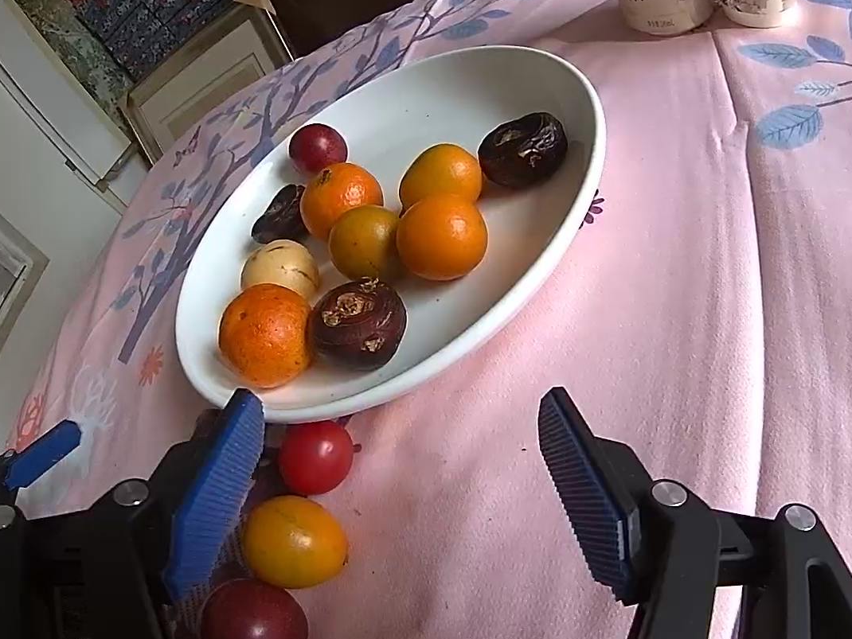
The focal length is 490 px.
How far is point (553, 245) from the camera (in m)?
0.154
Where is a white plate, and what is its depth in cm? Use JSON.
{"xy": [455, 95], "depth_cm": 30.2}
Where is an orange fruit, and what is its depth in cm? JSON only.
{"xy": [441, 235], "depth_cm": 19.2}
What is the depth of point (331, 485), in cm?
17.2
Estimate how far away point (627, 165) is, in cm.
20.6
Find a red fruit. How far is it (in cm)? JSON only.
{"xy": [318, 451], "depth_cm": 17.3}
